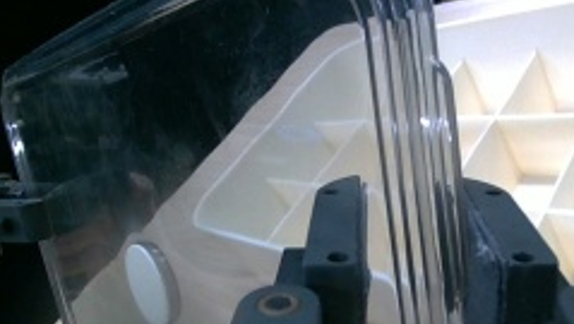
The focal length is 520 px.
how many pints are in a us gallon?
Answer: 8 pints
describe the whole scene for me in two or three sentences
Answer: a see-through plastic piece with rounded, ridged edges sits between the dark jaws of a gripper. behind it is a cream-coloured tray split into compartments, and a white round disc shows near the lower left. the background at the top left is very dark.
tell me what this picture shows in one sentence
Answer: a dark gripper is around the edge of a clear plastic piece, with a pale divided tray behind it.
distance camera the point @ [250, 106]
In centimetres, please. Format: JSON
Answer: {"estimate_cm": 18.5}
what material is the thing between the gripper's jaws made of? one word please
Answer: plastic
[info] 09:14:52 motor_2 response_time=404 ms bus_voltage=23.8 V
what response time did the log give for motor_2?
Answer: 404 ms
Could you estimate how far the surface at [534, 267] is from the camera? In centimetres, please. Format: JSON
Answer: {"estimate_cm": 7.0}
